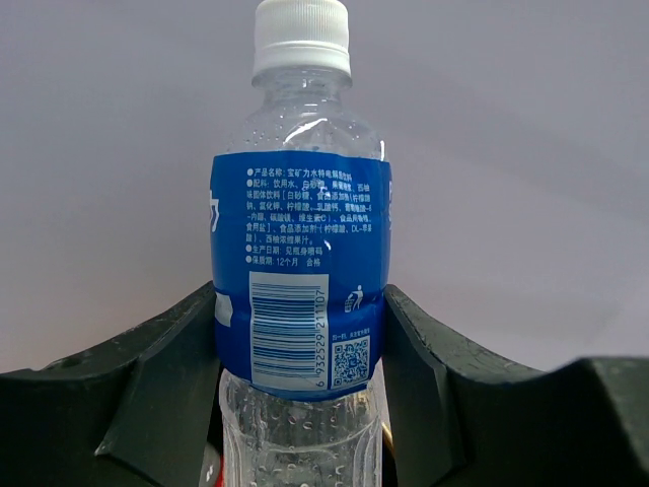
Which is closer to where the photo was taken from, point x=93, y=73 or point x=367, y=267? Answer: point x=367, y=267
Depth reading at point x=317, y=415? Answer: 12 centimeters
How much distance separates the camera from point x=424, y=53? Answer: 32 centimeters
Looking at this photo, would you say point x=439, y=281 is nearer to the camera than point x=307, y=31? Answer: nope
